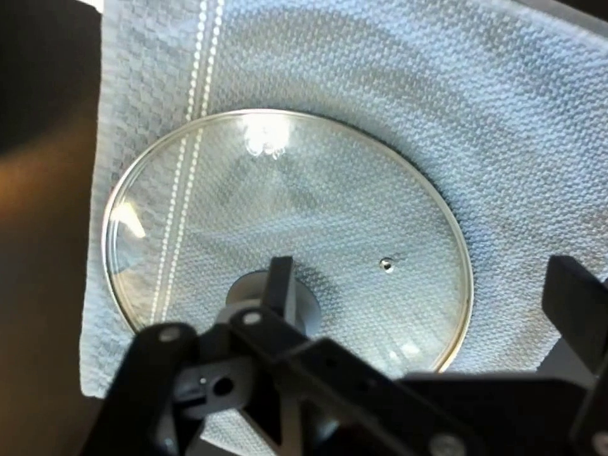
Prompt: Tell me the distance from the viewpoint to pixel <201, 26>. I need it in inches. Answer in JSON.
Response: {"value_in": 10.6}

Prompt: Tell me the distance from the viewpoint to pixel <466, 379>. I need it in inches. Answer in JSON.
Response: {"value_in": 3.7}

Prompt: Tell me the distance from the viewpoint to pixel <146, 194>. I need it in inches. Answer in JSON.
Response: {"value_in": 12.8}

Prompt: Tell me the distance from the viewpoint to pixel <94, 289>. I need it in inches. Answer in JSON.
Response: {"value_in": 14.8}

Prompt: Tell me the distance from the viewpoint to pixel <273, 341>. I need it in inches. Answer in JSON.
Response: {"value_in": 4.2}

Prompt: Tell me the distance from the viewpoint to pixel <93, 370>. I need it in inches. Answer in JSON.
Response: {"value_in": 16.6}

